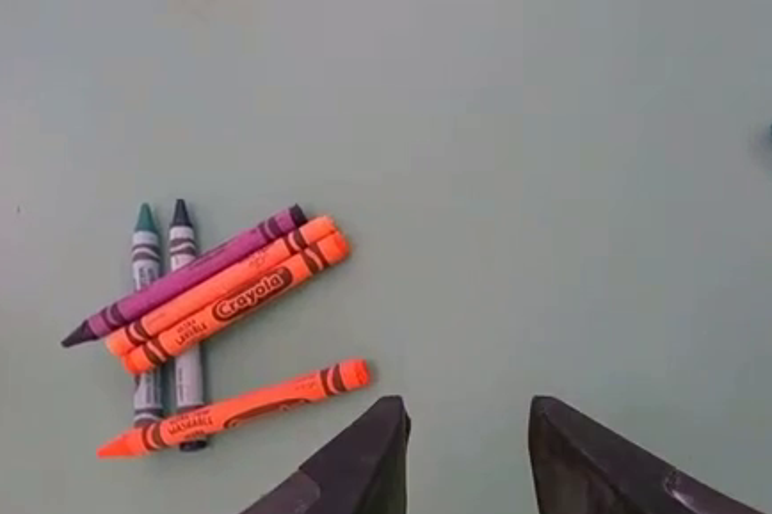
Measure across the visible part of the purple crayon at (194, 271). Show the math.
Actual size: about 9.4 cm
Edges: (62, 345), (302, 213)
Size in the image = sqrt((302 - 62)^2 + (345 - 213)^2) = 274 px
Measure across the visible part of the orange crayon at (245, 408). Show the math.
Actual size: about 9.2 cm
Edges: (98, 455), (368, 369)
Size in the image = sqrt((368 - 98)^2 + (455 - 369)^2) = 283 px
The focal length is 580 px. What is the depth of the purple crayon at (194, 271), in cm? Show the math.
Distance = focal length * actual size / size in the image = 580 * 9.4 / 274 = 19.9 cm
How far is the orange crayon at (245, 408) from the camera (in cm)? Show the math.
Distance = focal length * actual size / size in the image = 580 * 9.2 / 283 = 18.9 cm
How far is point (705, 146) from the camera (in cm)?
17.1
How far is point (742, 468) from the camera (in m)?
0.15
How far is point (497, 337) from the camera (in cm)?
17.3
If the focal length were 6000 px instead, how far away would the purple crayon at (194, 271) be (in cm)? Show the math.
Distance = focal length * actual size / size in the image = 6000 * 9.4 / 274 = 205.8 cm
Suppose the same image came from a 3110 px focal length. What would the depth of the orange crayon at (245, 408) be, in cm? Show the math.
Distance = focal length * actual size / size in the image = 3110 * 9.2 / 283 = 101.1 cm
